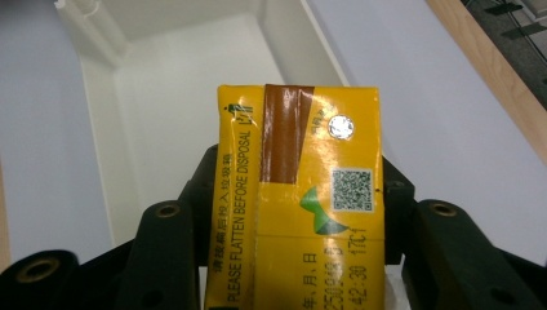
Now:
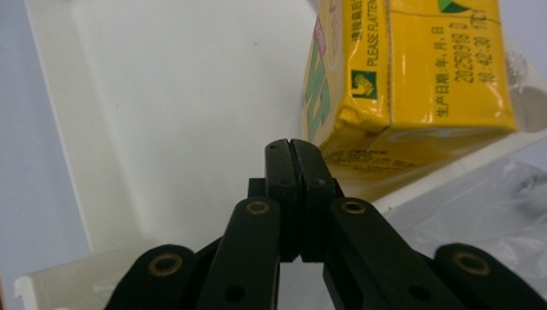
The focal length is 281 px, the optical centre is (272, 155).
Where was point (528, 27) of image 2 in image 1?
[426, 161]
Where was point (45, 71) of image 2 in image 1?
[95, 132]
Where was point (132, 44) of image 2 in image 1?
[161, 116]
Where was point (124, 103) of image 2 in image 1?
[149, 162]
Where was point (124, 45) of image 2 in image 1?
[154, 115]
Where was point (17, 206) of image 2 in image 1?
[38, 234]
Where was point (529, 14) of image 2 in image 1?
[427, 153]
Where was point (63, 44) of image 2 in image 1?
[107, 107]
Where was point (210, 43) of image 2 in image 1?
hidden
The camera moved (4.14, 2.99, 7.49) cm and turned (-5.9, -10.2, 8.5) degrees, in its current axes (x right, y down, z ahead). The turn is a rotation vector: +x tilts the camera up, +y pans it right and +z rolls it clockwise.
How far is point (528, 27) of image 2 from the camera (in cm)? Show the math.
In image 1: (426, 161)
Lens distortion: small
Without the rotation = (426, 161) rotated by (5.9, 10.2, -8.5) degrees = (497, 101)
Disparity in y = 101 − 27 = 74 px
Pixels from centre = 101 − 155 = -54 px
Depth = (focal length × move down − pixels from centre × move ahead) ÷ disparity = (281 × 2.99 − (-54) × 7.49) ÷ 74 = (840.19 − (-404.46)) ÷ 74 = 1244.65 ÷ 74 = 16.8 cm
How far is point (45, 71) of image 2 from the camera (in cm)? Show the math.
In image 1: (95, 132)
Lens distortion: small
Without the rotation = (95, 132) rotated by (5.9, 10.2, -8.5) degrees = (154, 127)
Disparity in x = 154 − 45 = 109 px
Pixels from centre = 154 − 272 = -118 px
Depth = (focal length × move right − pixels from centre × move ahead) ÷ disparity = (281 × 4.14 − (-118) × 7.49) ÷ 109 = (1163.34 − (-883.82)) ÷ 109 = 2047.16 ÷ 109 = 18.8 cm
